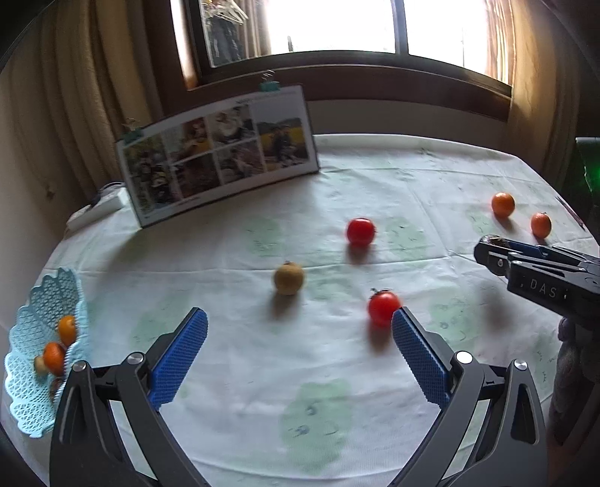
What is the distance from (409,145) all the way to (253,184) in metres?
0.31

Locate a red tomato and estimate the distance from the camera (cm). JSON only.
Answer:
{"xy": [382, 306], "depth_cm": 15.1}

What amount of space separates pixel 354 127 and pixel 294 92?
0.41 meters

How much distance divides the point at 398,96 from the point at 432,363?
2.468 ft

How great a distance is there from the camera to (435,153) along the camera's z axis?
370 mm

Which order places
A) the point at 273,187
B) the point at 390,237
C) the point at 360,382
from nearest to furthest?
the point at 360,382 → the point at 390,237 → the point at 273,187

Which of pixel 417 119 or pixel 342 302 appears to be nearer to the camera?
pixel 342 302

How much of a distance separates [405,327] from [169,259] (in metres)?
0.25

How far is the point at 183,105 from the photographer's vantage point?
1.942ft

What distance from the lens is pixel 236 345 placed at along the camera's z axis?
161 millimetres

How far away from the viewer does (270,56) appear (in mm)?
574

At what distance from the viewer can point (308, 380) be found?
13.7 cm

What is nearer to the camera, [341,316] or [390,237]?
[341,316]

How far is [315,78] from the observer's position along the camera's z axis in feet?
1.79

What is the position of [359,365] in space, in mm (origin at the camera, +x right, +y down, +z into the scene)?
(43, 83, 140)

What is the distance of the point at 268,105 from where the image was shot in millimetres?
283

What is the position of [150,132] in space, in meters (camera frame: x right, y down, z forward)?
(-0.207, -0.159, 0.247)

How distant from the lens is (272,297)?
19.1cm
